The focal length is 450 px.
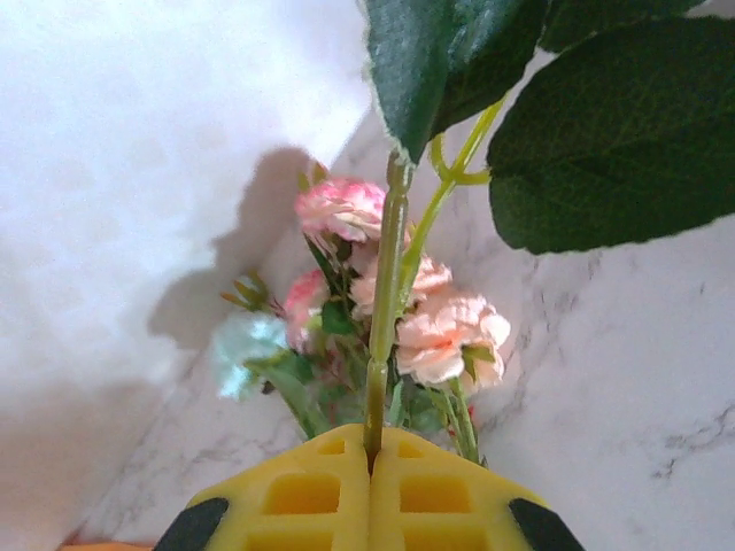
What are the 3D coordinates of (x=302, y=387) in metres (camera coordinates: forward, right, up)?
(0.319, -0.046, -0.076)

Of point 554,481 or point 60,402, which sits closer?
point 554,481

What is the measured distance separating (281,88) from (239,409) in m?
0.291

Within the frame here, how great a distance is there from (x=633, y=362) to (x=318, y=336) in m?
0.207

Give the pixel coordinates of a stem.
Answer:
(385,323)

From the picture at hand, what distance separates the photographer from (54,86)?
0.247 meters

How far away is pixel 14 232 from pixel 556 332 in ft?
1.157

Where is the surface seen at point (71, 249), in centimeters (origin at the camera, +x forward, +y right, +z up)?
(31.2, -20.6, 2.1)

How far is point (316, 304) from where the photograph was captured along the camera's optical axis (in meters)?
0.328

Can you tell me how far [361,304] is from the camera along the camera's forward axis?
1.017ft

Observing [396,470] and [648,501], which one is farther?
[648,501]

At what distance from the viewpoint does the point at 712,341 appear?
0.254m

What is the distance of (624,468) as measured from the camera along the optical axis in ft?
0.872

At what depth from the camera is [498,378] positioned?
29.4cm

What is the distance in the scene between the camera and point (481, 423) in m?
0.314

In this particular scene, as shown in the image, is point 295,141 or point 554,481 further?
point 295,141

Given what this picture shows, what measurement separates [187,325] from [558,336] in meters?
0.331

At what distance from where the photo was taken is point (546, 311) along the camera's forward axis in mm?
304

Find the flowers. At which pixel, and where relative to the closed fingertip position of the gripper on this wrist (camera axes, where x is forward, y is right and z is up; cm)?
[442,333], offset (19.1, 4.7, 0.2)
